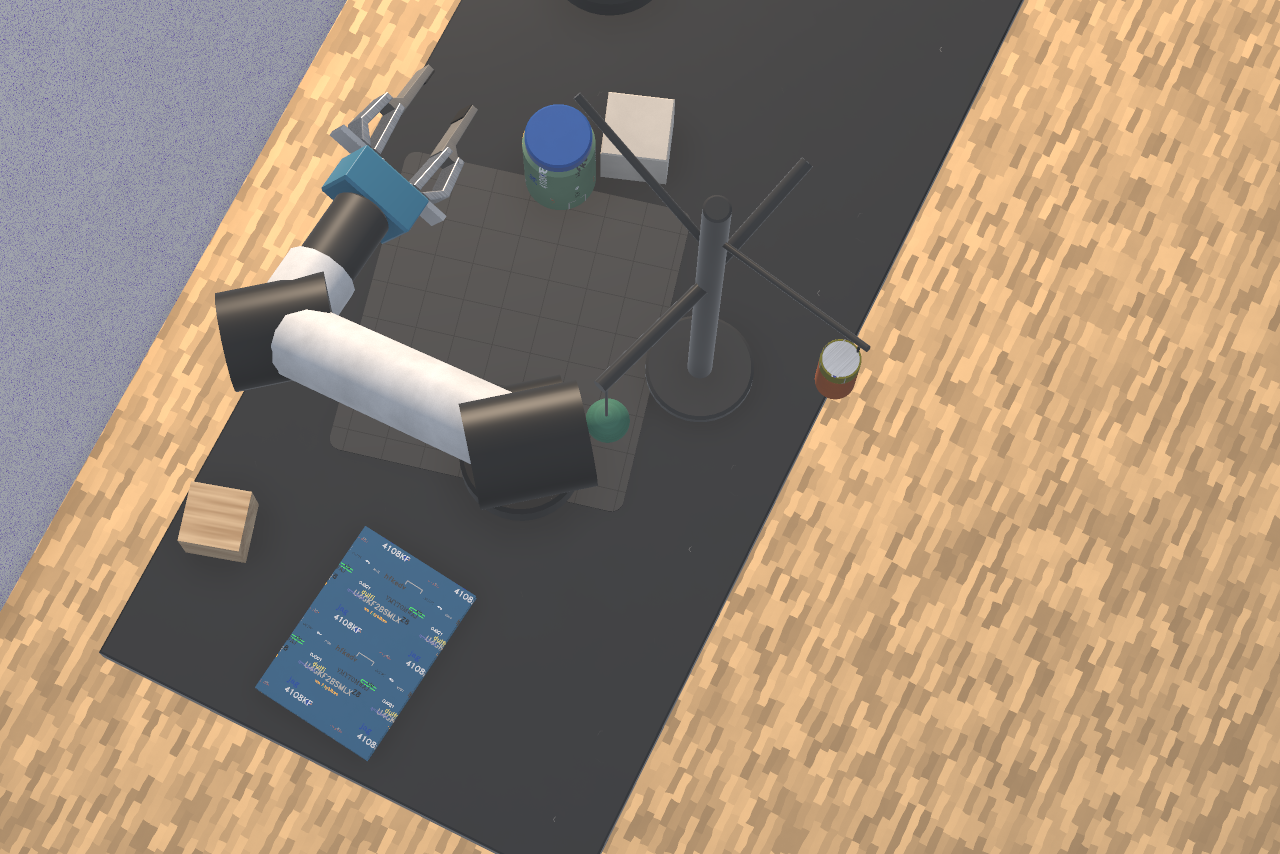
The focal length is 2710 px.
3D dist point (x=370, y=132) to the battery located at (x=837, y=369): 156 centimeters
the jar located at (x=559, y=157) to the block located at (x=218, y=522) straight line: 46 centimeters
foreground pick, the block located at (x=218, y=522) vs the battery located at (x=837, y=369): the battery
point (x=357, y=560) to the ball located at (x=608, y=423) straight line: 30 centimeters
real distance point (x=363, y=291) to point (x=15, y=283): 52 centimeters
the ball located at (x=608, y=423) z distance from camera: 240 centimeters
real distance point (x=211, y=546) to point (x=1153, y=87): 165 centimeters
depth at the jar located at (x=559, y=157): 252 centimeters
